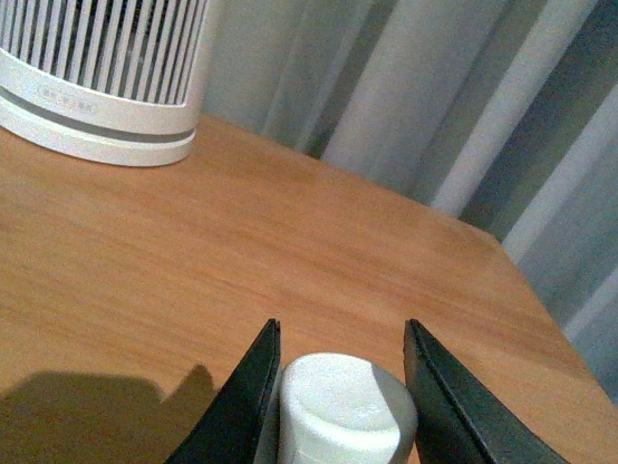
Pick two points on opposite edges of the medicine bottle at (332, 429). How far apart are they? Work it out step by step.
Actual size ≈ 2.4 cm
Edges: (281, 426), (414, 435)
Size in the image = √((414 − 281)² + (435 − 426)²) = 133 px
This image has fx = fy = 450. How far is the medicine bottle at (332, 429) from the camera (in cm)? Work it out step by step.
Depth = focal length × actual size ÷ size in the image = 450 × 2.4 ÷ 133 = 8.1 cm
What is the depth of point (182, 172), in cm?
29.4
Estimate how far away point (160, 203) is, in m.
0.25
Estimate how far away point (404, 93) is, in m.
0.44
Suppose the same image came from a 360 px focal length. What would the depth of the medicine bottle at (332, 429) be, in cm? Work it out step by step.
Depth = focal length × actual size ÷ size in the image = 360 × 2.4 ÷ 133 = 6.5 cm
